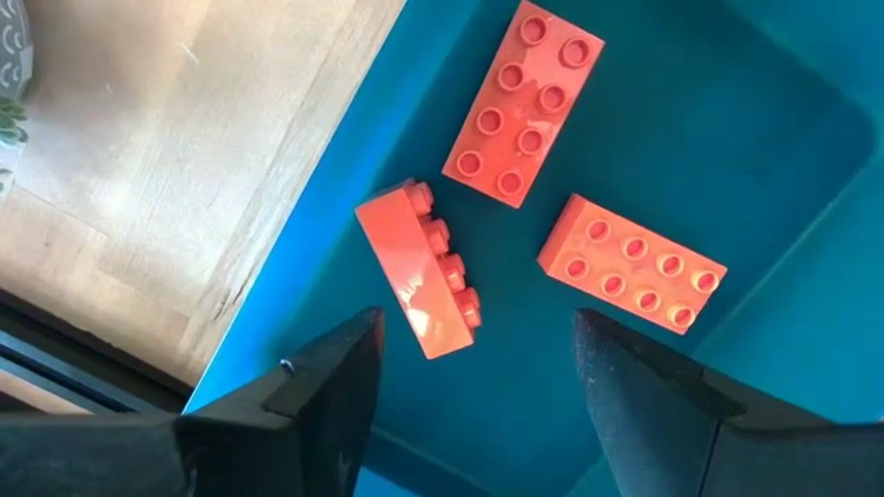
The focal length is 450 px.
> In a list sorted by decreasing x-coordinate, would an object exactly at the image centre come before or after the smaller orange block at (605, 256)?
after
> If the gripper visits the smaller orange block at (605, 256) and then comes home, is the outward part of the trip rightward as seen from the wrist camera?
yes
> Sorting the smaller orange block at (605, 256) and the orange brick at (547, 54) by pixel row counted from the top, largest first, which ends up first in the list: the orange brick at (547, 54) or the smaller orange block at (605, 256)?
the smaller orange block
